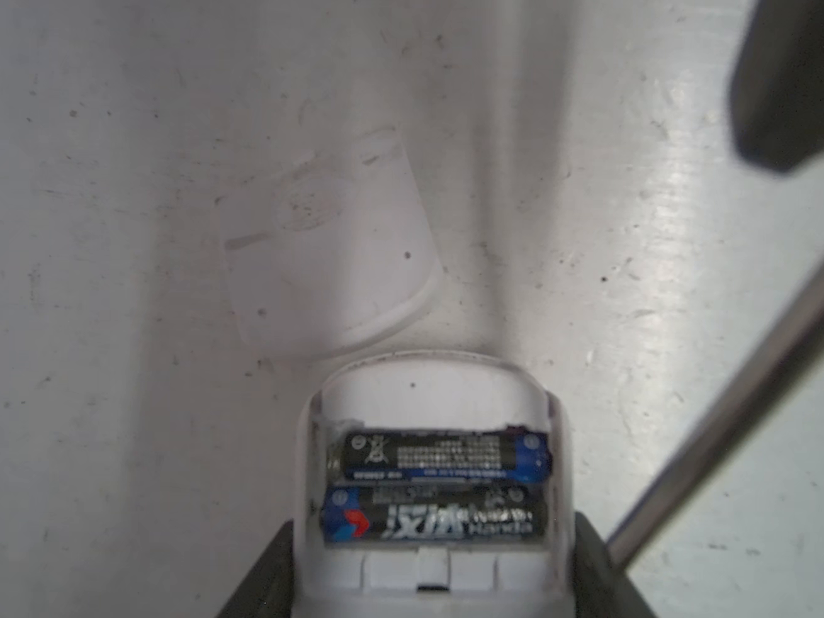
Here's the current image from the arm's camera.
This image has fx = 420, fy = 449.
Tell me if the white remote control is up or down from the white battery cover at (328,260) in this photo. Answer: down
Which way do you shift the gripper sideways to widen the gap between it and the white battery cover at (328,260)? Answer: right
